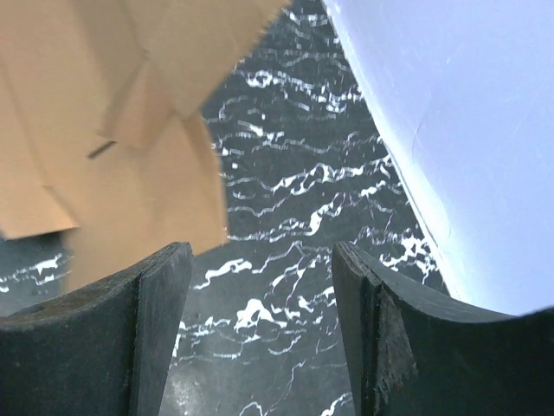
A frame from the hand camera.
Query: Which way is the cardboard at (110, 164), left or right of the gripper jaws?
Result: left
